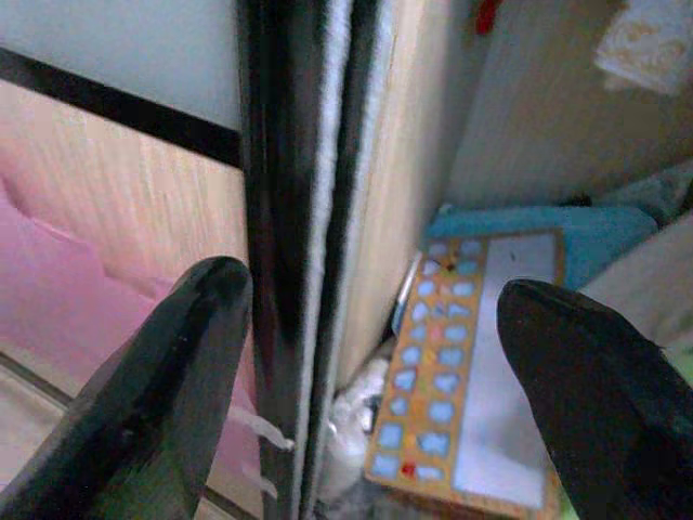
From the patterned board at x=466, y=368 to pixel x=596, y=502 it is 52.2 cm.
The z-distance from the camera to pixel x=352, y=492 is 58.7 cm.
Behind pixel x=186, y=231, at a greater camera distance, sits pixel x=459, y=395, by 28.2 cm.
